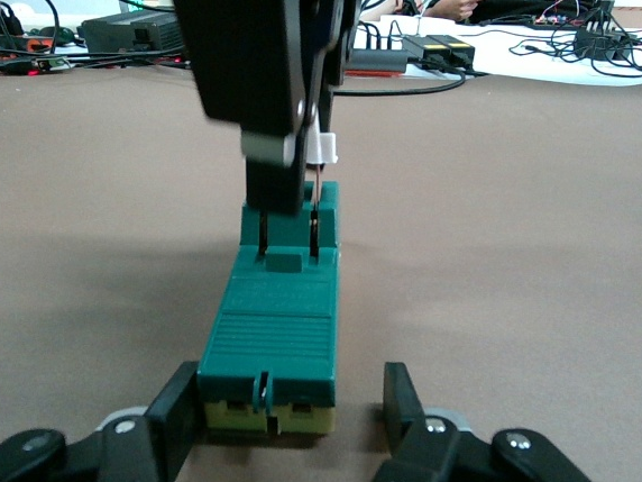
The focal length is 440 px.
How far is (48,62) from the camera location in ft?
1.94

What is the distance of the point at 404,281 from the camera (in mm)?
218

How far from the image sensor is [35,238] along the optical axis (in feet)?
0.82

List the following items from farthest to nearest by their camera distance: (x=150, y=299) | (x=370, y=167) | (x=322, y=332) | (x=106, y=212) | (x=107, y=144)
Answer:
(x=107, y=144) > (x=370, y=167) > (x=106, y=212) > (x=150, y=299) > (x=322, y=332)

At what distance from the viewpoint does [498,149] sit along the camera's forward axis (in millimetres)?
365

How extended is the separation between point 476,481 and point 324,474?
5.2 centimetres

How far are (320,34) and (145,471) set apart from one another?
124mm

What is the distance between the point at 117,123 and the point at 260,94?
359mm

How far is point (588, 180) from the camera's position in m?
0.31

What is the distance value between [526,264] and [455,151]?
16.0 centimetres

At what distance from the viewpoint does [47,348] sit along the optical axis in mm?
182

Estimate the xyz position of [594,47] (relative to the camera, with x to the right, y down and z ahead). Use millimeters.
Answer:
(449, -317, 697)

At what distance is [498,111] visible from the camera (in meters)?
0.45

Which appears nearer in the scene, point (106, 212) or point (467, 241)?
point (467, 241)

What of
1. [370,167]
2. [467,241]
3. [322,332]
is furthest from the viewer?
[370,167]

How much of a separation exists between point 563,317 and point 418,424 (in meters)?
0.12

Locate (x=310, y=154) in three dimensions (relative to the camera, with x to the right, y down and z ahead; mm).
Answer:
(-4, -35, 177)

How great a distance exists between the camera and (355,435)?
0.15 m

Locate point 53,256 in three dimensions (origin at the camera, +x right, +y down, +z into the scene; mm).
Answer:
(-145, 9, 236)

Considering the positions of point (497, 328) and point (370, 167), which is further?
point (370, 167)

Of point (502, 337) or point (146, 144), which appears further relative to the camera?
point (146, 144)

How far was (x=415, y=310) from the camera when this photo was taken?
199 millimetres

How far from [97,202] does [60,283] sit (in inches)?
3.37
